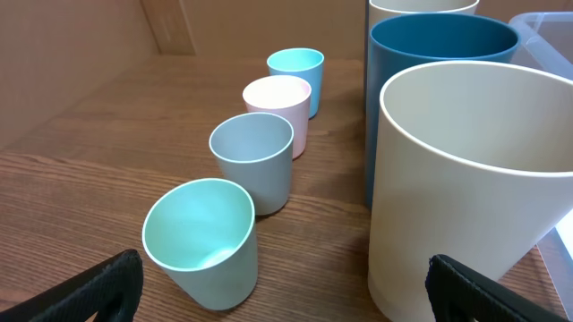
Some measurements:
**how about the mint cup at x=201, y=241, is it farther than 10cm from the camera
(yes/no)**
yes

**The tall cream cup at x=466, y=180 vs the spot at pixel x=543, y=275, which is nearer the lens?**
the tall cream cup at x=466, y=180

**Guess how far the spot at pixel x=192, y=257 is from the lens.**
about 24.5cm

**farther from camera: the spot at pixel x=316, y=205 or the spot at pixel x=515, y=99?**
the spot at pixel x=316, y=205

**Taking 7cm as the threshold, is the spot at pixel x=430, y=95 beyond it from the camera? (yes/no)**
yes

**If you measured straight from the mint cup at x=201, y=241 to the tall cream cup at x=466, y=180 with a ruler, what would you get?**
about 21.1cm

